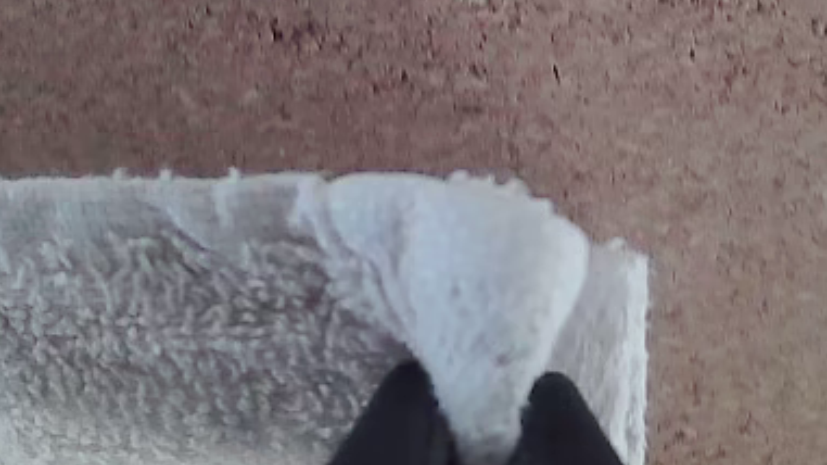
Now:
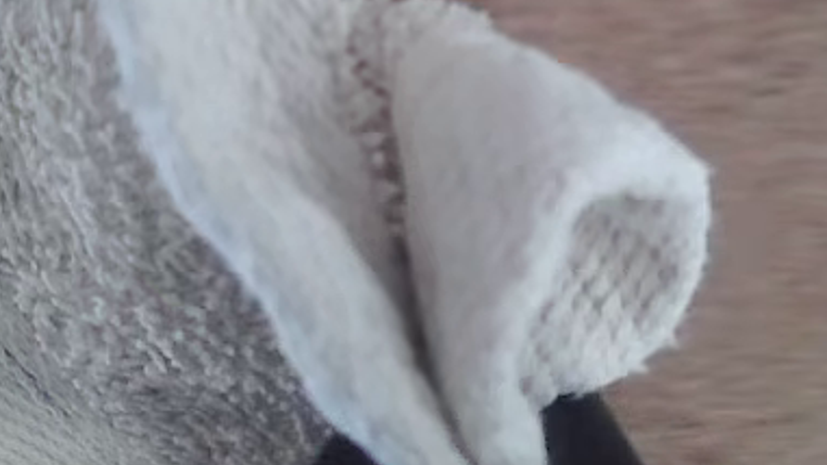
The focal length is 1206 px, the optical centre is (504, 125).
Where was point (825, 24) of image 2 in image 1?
out of view
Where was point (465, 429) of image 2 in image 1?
moved
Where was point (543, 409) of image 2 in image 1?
on the gripper
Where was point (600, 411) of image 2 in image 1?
on the gripper
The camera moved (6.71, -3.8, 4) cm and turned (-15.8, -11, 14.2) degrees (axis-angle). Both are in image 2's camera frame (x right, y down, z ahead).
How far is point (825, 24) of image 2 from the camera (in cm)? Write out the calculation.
Match in image 1: out of view, so can't triangulate
Depth ≈ 9.5 cm
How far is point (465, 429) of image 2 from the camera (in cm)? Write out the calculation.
Match in image 1: it moved, so can't triangulate
Depth ≈ 8.3 cm
